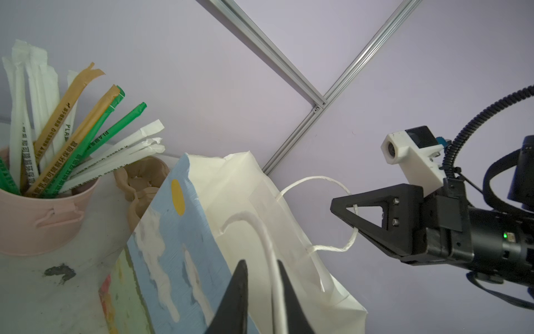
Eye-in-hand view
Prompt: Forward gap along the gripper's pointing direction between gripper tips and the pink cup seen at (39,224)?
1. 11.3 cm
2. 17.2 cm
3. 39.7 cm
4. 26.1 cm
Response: 1.

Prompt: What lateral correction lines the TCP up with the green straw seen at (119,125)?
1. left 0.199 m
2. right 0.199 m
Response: 1.

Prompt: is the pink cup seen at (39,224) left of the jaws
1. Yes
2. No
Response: 1.

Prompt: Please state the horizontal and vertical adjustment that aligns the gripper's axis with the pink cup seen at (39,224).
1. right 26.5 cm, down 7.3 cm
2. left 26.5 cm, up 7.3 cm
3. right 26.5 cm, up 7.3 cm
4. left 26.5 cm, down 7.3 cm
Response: 4.

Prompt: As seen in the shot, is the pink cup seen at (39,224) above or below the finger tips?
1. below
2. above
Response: 2.

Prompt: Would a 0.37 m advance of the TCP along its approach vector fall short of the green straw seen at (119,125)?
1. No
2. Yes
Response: 1.

